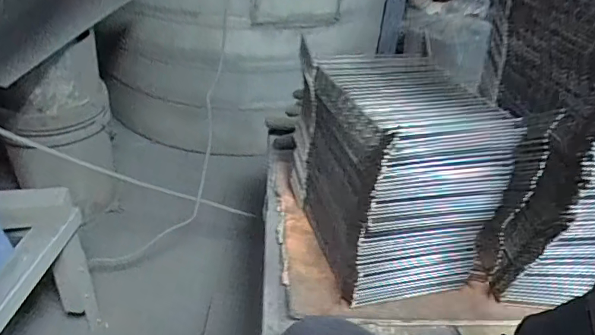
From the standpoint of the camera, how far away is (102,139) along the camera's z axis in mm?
1348

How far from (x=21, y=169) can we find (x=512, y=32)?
1.28 metres

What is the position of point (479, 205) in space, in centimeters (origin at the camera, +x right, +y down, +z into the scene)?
(23.5, 5.0, 61.6)

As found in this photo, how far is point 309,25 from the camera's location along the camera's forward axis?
1.58 metres

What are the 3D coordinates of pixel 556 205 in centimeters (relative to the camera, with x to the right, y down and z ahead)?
(35.9, 5.3, 66.1)

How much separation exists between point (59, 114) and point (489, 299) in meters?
1.09

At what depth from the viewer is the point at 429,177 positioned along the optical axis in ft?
1.92

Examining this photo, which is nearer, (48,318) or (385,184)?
(385,184)

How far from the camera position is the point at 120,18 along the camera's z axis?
1577mm

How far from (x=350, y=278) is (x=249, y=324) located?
0.57 meters

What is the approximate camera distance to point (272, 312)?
0.65m

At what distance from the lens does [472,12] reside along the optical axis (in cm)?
206.5

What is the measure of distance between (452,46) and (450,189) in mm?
1302

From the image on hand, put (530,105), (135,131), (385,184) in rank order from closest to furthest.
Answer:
(385,184) → (530,105) → (135,131)

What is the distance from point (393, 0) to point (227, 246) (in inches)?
50.31

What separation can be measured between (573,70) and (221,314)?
0.88 metres

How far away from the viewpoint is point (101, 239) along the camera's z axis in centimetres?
143.7

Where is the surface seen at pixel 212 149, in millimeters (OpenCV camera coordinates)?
(-310, -64, 1731)

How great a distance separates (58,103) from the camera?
122.0 cm

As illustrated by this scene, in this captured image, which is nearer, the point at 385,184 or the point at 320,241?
the point at 385,184

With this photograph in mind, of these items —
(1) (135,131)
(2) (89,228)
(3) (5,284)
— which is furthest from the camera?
(1) (135,131)

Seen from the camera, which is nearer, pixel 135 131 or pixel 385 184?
pixel 385 184

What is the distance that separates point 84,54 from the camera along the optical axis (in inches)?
48.85
